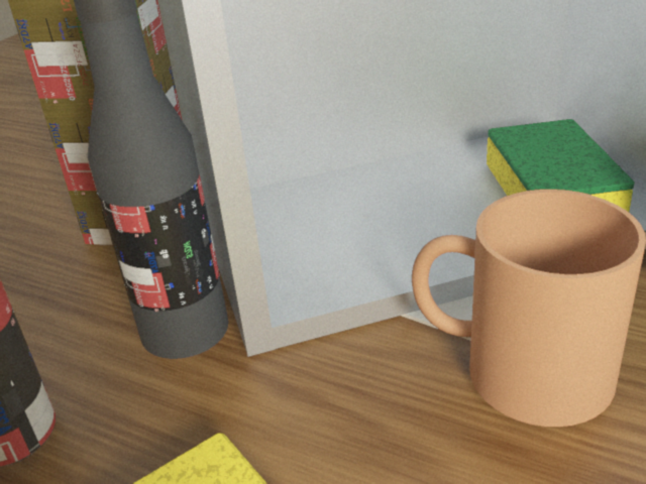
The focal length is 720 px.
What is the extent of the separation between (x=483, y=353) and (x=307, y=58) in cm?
28.0

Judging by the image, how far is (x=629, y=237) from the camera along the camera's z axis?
379mm

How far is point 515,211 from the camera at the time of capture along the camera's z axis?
0.409 m

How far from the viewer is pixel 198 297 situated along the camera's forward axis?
450 millimetres

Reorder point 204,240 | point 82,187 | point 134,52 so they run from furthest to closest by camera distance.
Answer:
point 82,187 → point 204,240 → point 134,52

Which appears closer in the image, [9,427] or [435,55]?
[9,427]

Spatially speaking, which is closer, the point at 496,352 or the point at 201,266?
the point at 496,352

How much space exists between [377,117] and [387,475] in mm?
321

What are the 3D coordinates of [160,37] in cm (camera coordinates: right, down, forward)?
(-13.3, -16.7, 59.3)

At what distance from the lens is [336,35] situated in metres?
0.559

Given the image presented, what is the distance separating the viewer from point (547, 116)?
25.95 inches

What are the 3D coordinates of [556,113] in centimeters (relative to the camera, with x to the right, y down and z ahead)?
(21.3, -11.7, 66.0)

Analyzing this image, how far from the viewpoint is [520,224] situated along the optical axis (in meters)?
0.415

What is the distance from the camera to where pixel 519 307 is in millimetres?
359

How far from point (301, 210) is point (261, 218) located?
0.032 m

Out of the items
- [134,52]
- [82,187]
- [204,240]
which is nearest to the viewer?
[134,52]

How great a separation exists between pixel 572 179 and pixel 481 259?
0.580 feet

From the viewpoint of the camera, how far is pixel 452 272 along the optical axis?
48.8 cm

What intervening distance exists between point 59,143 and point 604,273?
1.297 feet

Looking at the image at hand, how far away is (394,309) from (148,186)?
0.180 metres

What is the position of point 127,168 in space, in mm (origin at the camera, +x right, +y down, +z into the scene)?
(-106, -40, 392)

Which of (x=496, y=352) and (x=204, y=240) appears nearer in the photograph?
(x=496, y=352)

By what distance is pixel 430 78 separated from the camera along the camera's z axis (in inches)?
23.74
